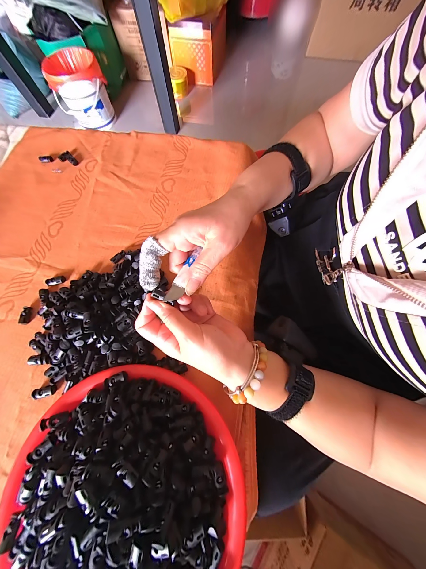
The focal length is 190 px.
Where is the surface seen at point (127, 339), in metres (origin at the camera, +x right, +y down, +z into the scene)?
(-0.118, 0.076, 0.262)

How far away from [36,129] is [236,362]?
66.4 centimetres

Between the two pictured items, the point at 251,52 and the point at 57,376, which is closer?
the point at 57,376

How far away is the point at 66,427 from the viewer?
22.5 cm

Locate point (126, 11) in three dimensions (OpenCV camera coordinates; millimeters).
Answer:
(-483, -1529, 1067)

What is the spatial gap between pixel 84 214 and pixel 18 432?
0.347 metres

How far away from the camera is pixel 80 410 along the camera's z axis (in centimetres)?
22.2

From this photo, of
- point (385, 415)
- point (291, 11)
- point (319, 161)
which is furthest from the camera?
point (291, 11)

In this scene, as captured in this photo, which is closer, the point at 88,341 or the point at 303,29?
the point at 88,341

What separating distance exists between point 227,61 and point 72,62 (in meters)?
1.002

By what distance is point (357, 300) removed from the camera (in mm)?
191

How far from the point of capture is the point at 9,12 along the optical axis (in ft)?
3.589

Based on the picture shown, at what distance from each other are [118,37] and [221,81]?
66.6cm

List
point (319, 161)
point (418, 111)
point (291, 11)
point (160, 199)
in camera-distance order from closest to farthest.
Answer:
1. point (418, 111)
2. point (319, 161)
3. point (160, 199)
4. point (291, 11)

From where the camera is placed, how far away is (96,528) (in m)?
0.164

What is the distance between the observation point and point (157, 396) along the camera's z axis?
228 mm

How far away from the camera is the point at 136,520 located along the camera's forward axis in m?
0.164

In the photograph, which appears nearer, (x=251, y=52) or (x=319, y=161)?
(x=319, y=161)

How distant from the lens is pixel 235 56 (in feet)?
4.609

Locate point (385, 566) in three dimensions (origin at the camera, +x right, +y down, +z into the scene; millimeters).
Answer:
(394, 643, 435)

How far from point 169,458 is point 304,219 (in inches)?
14.97

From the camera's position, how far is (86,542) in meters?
0.162

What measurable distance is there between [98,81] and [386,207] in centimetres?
150.0
